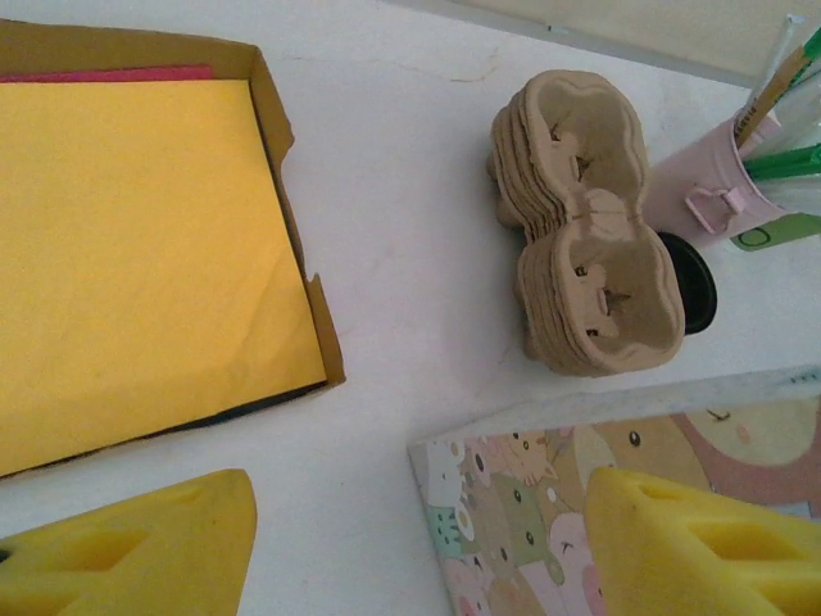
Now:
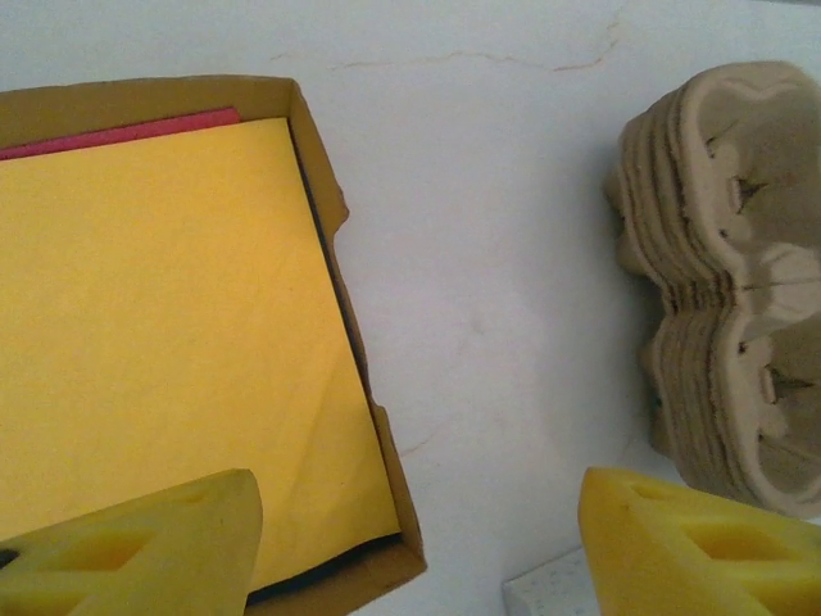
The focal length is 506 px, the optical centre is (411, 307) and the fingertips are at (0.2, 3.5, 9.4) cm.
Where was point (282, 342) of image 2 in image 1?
[237, 240]
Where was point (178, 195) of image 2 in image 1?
[160, 126]
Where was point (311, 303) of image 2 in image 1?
[261, 213]
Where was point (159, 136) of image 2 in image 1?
[146, 81]
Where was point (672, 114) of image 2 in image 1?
[521, 97]
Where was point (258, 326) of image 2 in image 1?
[219, 225]
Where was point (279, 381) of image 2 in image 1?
[234, 265]
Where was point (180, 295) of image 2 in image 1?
[158, 199]
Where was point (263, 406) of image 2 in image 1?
[221, 281]
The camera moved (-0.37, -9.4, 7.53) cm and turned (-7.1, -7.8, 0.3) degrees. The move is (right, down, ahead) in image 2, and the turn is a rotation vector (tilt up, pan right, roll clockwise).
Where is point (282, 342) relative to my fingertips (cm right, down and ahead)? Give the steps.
In image 1: (237, 240)
Lens distortion: small
With the camera's turn undone = (237, 240) rotated by (7.1, 7.8, -0.3) degrees = (307, 179)
Disparity in y = 179 − 342 = -163 px
Pixels from centre = 179 − 307 = -128 px
Depth = (focal length × move down − pixels from centre × move ahead) ÷ disparity = (506 × (-9.4) − (-128) × 7.53) ÷ (-163) = (-4756.4 − (-963.84)) ÷ (-163) = -3792.56 ÷ (-163) = 23.3 cm
Right of the camera = (x − centre x) × depth ÷ focal length = (282 − 411) × 23.3 ÷ 506 = -5.9 cm
Down from the camera = (y − centre y) × depth ÷ focal length = (342 − 307) × 23.3 ÷ 506 = 1.6 cm
Offset = (right, down, depth) − fingertips = (-5.9, 1.6, 23.3) − (0.2, 3.5, 9.4) = (-6.1, -1.9, 13.9) cm
Between the fingers? no
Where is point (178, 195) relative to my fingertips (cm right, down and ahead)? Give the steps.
In image 1: (160, 126)
Lens distortion: small
With the camera's turn undone = (160, 126) rotated by (7.1, 7.8, -0.3) degrees = (229, 66)
Disparity in y = 66 − 195 = -129 px
Pixels from centre = 66 − 307 = -241 px
Depth = (focal length × move down − pixels from centre × move ahead) ÷ disparity = (506 × (-9.4) − (-241) × 7.53) ÷ (-129) = (-4756.4 − (-1814.73)) ÷ (-129) = -2941.67 ÷ (-129) = 22.8 cm
Right of the camera = (x − centre x) × depth ÷ focal length = (178 − 411) × 22.8 ÷ 506 = -10.5 cm
Down from the camera = (y − centre y) × depth ÷ focal length = (195 − 307) × 22.8 ÷ 506 = -5.0 cm
Offset = (right, down, depth) − fingertips = (-10.5, -5.0, 22.8) − (0.2, 3.5, 9.4) = (-10.7, -8.5, 13.4) cm
Between the fingers? no
